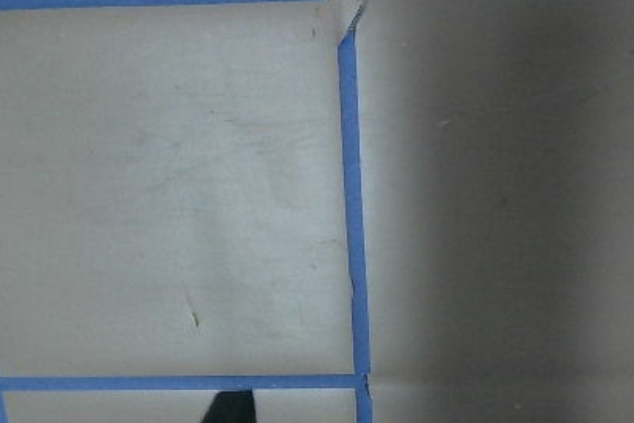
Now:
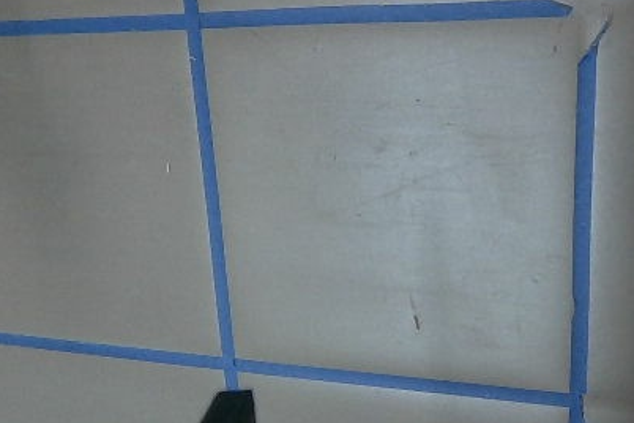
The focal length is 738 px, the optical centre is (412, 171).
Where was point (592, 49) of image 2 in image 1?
[349, 33]
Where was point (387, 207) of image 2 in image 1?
[153, 202]
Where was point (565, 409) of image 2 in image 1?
[351, 390]
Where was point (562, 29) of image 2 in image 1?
[319, 12]
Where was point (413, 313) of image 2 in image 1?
[191, 310]
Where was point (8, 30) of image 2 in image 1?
out of view
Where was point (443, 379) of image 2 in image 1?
[228, 374]
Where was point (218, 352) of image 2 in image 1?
out of view
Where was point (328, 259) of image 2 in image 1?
[94, 261]
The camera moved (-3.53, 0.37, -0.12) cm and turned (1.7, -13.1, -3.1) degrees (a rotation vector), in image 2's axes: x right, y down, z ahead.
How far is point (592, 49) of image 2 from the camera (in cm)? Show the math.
Match in image 1: (349, 33)
Lens distortion: small
With the camera's turn undone = (349, 33) rotated by (-1.7, 13.1, 3.1) degrees = (525, 56)
Shift in x = 525 − 592 = -67 px
Pixels from centre = 525 − 412 = 113 px
Depth = (focal length × move right − pixels from centre × move ahead) ÷ shift = (738 × (-3.53) − 113 × (-0.12)) ÷ (-67) = (-2605.14 − (-13.56)) ÷ (-67) = -2591.58 ÷ (-67) = 38.7 cm
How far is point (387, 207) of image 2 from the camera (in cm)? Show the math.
Match in image 1: (153, 202)
Lens distortion: small
With the camera's turn undone = (153, 202) rotated by (-1.7, 13.1, 3.1) degrees = (329, 213)
Shift in x = 329 − 387 = -58 px
Pixels from centre = 329 − 412 = -83 px
Depth = (focal length × move right − pixels from centre × move ahead) ÷ shift = (738 × (-3.53) − (-83) × (-0.12)) ÷ (-58) = (-2605.14 − 9.96) ÷ (-58) = -2615.1 ÷ (-58) = 45.1 cm
